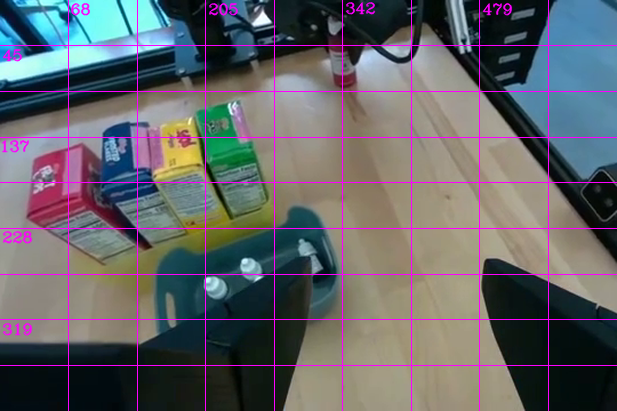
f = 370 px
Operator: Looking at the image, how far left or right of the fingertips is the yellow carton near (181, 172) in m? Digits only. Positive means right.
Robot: -0.158
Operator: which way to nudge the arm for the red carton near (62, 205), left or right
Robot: left
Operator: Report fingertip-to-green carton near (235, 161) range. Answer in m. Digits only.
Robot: 0.245
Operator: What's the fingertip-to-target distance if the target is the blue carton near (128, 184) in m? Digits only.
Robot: 0.277
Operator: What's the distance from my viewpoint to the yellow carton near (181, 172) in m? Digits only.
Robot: 0.302
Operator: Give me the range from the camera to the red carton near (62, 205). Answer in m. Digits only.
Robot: 0.291
